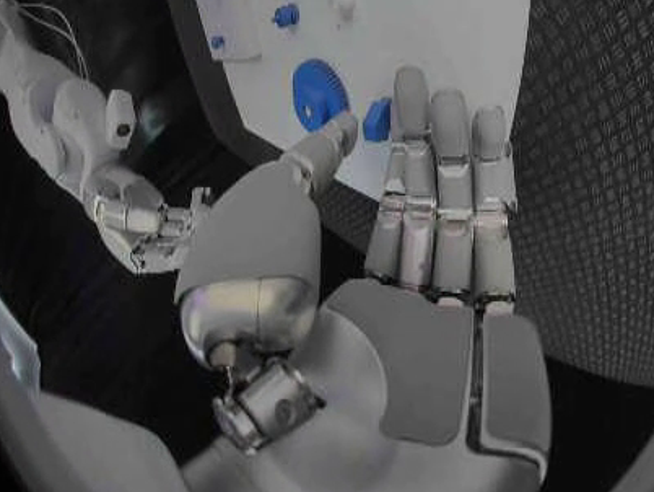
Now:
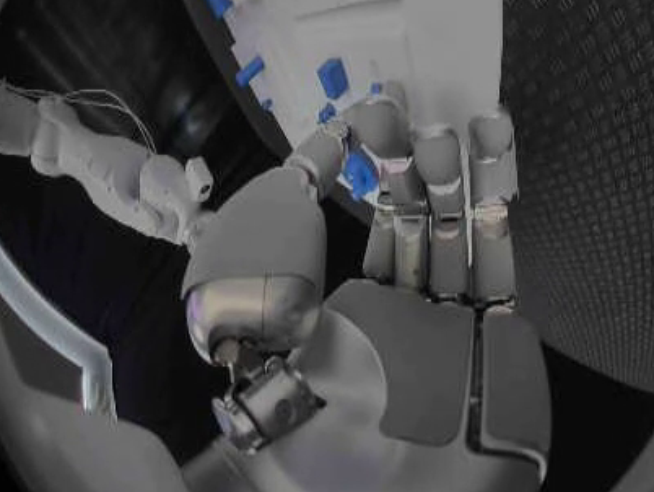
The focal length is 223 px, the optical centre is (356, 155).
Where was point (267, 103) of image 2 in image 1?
[217, 41]
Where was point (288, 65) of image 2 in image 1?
out of view
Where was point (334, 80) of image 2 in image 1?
out of view
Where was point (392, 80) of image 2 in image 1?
out of view
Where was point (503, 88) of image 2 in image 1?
out of view
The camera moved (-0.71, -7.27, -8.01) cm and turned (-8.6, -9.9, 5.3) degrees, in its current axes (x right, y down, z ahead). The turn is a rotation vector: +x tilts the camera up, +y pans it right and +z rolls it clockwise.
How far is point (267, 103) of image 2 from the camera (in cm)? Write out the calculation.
In image 1: (217, 41)
Lens distortion: too large to triangulate
Depth ≈ 32.3 cm
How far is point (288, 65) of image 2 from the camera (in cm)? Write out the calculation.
In image 1: out of view, so can't triangulate
Depth ≈ 23.4 cm
